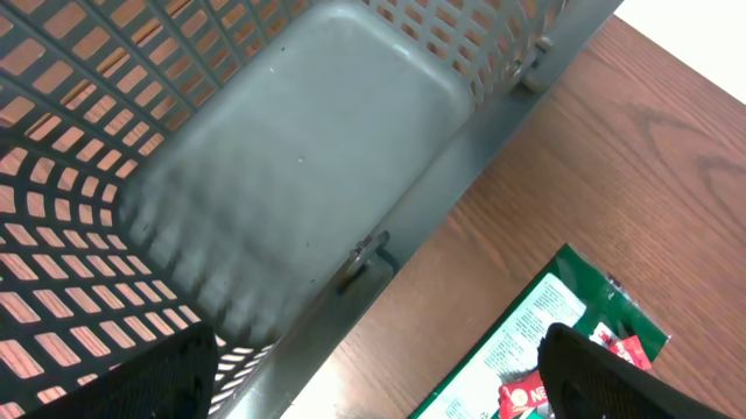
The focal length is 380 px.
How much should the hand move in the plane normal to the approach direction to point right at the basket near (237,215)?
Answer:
14.9 centimetres to the left, then 11.2 centimetres down.
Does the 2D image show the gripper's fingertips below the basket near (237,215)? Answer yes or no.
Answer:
Yes.
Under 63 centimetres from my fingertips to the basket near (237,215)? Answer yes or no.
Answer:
Yes.
